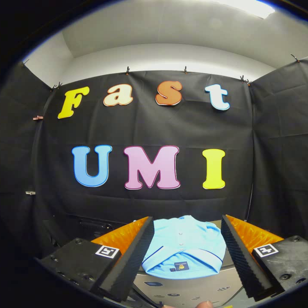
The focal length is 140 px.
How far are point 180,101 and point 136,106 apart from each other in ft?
1.109

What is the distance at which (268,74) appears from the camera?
0.729 meters

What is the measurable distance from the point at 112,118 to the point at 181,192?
76.8 centimetres

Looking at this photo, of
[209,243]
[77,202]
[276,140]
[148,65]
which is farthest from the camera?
[148,65]

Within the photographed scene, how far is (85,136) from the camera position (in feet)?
3.153

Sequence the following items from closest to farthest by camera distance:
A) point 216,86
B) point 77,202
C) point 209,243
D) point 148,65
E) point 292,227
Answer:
point 209,243 < point 292,227 < point 77,202 < point 216,86 < point 148,65

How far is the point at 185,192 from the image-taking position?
34.01 inches

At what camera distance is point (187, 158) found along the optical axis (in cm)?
90.4

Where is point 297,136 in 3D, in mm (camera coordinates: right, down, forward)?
(860, -148, 517)

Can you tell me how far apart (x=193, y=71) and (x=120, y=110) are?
2.614ft

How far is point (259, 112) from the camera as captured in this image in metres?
0.854

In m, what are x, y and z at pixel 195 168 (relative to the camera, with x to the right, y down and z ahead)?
(0.270, 0.106, 0.891)

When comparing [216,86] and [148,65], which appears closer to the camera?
[216,86]

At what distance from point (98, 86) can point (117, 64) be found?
671 mm

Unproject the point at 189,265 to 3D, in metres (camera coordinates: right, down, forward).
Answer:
(0.059, 0.302, 0.223)

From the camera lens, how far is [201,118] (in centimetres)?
95.7

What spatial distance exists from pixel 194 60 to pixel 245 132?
143.5 cm

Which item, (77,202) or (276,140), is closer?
(276,140)

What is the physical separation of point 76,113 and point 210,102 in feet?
3.640

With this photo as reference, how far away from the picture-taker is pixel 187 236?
0.340 meters

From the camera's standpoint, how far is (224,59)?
1499 mm

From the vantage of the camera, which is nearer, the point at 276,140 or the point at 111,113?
the point at 276,140

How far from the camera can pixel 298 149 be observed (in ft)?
1.670
